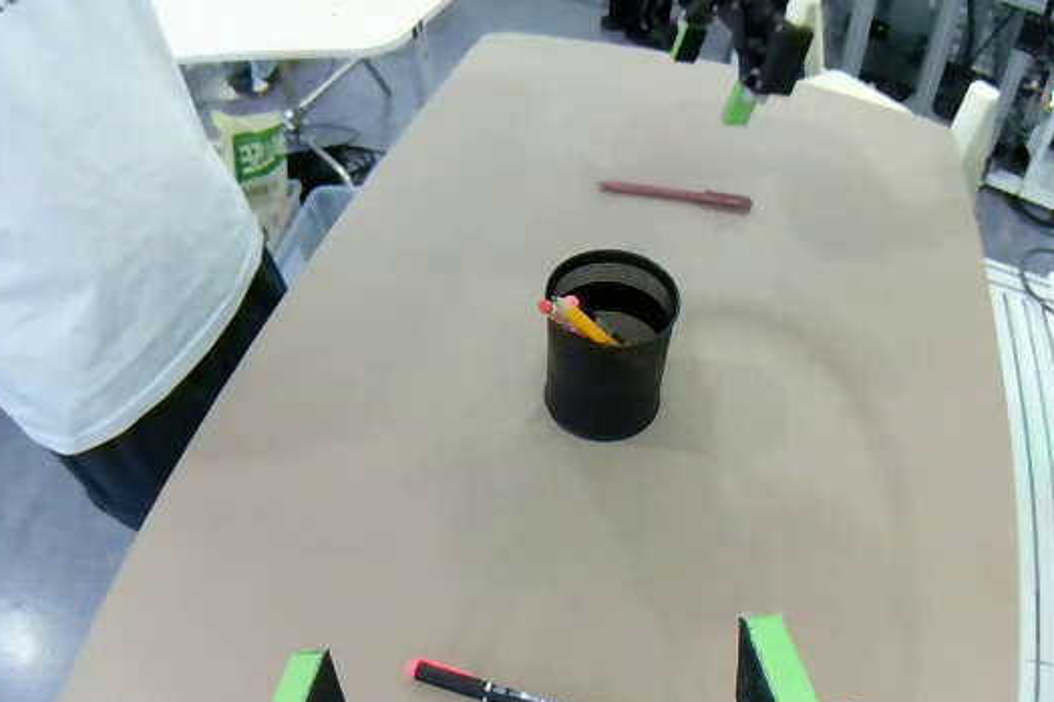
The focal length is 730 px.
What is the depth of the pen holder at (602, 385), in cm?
48.7
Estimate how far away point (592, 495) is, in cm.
47.4
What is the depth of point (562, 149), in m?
0.68
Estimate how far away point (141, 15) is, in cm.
45.3
